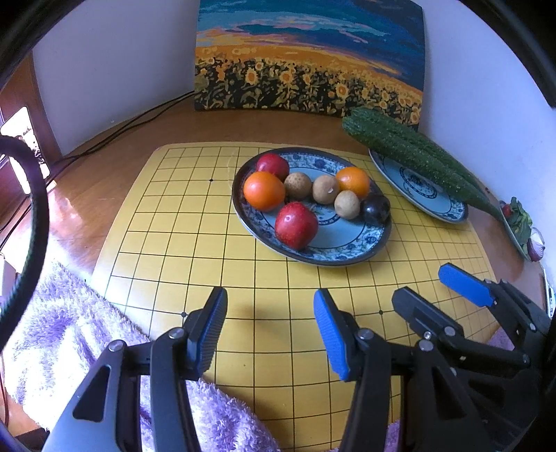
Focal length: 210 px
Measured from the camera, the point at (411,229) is 193 mm away.
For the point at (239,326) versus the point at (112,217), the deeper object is the point at (112,217).
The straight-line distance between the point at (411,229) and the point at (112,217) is 313 mm.
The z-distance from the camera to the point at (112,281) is 134 mm.
